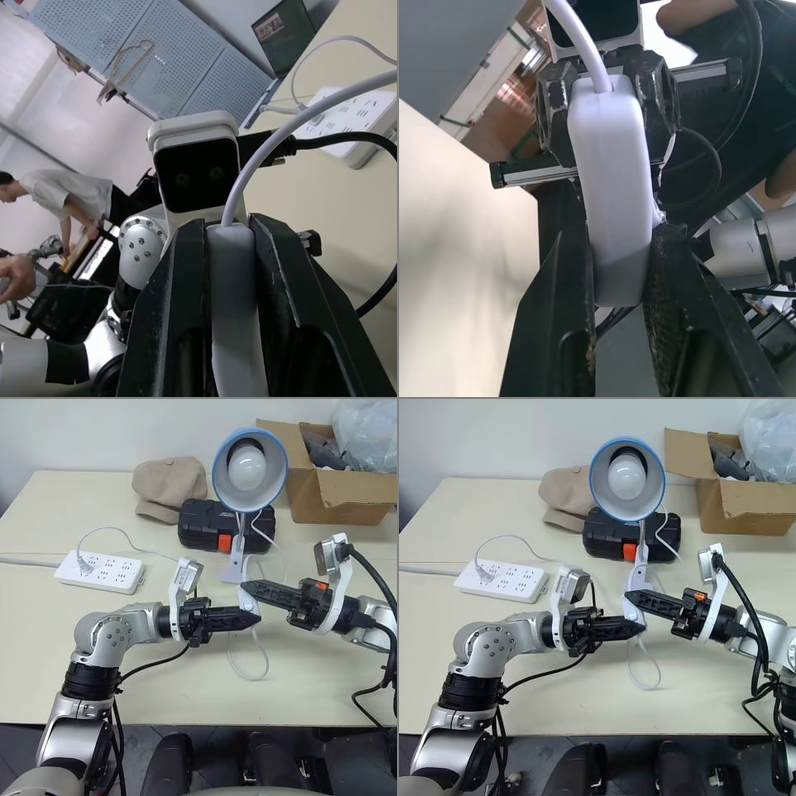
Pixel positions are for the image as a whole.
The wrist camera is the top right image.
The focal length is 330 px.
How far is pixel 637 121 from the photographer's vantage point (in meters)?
0.067

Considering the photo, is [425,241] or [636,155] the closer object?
[636,155]

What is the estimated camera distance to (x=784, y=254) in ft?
0.968

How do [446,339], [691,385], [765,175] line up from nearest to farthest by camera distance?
1. [691,385]
2. [446,339]
3. [765,175]

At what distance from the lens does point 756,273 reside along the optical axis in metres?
0.305

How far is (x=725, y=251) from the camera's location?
30.6 centimetres

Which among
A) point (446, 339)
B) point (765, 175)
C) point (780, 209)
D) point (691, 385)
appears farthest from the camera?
point (765, 175)

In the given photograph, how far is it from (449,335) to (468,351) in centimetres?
1.8

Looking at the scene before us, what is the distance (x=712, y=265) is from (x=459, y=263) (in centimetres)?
23.8

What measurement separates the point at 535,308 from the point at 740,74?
0.399 ft

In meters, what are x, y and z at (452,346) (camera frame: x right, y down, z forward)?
(-0.103, 0.106, 0.227)

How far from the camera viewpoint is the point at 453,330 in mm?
238

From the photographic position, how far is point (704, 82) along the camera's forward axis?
0.443 feet

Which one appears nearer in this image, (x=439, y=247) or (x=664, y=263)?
(x=664, y=263)

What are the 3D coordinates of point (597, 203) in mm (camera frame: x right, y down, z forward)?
(0, 1, 72)

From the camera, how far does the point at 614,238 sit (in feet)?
0.249

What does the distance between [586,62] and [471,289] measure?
0.267 metres

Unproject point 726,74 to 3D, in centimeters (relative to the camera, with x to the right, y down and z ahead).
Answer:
(5.2, -5.0, 13.3)

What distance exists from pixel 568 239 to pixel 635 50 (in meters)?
0.102

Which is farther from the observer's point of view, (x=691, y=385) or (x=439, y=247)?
(x=439, y=247)

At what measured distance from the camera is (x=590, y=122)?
66 millimetres

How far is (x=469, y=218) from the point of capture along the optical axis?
0.377 meters

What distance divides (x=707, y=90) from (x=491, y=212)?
35.4 cm
